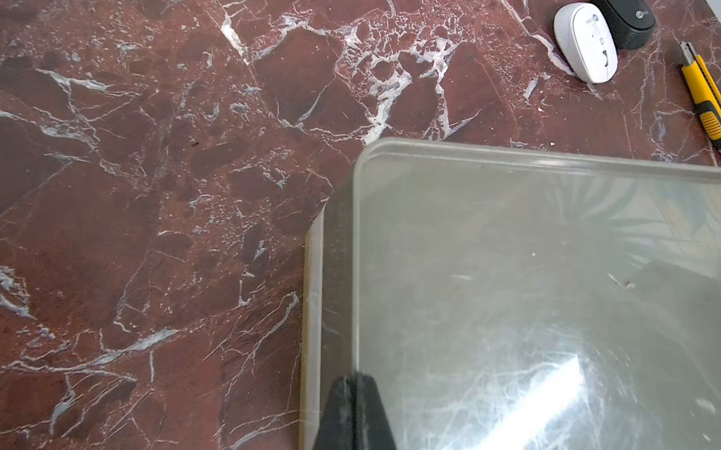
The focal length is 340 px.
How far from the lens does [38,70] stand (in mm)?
274

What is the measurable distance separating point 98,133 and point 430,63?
330mm

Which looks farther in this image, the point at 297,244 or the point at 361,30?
the point at 361,30

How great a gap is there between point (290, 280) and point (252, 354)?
65 mm

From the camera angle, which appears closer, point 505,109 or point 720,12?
point 505,109

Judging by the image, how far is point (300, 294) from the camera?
0.31 meters

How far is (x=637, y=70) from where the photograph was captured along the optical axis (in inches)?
17.24

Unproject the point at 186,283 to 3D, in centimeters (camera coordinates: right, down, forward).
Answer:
(-14.8, 4.6, 28.5)

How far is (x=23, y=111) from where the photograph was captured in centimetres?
26.8

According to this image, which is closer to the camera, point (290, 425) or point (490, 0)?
point (290, 425)

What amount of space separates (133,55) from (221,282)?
211 mm

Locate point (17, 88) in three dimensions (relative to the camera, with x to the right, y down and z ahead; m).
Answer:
(-0.290, -0.109, 0.269)

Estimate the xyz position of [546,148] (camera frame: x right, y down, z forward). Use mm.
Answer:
(214, -84, 388)

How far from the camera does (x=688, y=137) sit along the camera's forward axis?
1.457 feet

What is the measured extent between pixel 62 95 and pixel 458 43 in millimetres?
394

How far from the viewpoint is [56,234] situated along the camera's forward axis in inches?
10.48

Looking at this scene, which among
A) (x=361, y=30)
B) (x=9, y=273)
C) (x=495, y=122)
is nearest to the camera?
(x=9, y=273)

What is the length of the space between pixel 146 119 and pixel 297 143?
135 mm

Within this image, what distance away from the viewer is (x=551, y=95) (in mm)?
398

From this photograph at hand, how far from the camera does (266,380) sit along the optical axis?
0.29 meters

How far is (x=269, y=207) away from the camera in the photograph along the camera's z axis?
0.31m

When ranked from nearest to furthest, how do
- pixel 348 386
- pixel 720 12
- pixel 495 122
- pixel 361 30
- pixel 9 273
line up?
pixel 348 386
pixel 9 273
pixel 361 30
pixel 495 122
pixel 720 12

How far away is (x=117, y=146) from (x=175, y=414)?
215 millimetres
